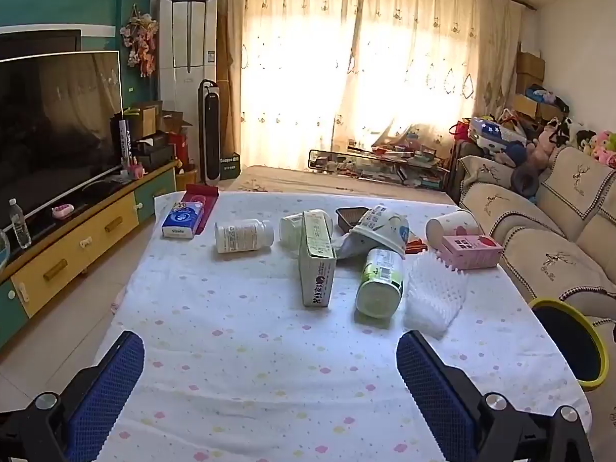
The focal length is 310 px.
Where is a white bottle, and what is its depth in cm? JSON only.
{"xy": [250, 233], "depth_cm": 45.6}
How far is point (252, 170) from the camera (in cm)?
269.8
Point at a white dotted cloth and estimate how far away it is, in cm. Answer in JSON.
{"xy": [270, 429], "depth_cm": 24.2}
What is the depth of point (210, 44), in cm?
220.4
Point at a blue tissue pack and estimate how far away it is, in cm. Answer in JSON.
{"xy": [180, 224], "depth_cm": 50.5}
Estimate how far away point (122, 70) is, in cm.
192.5
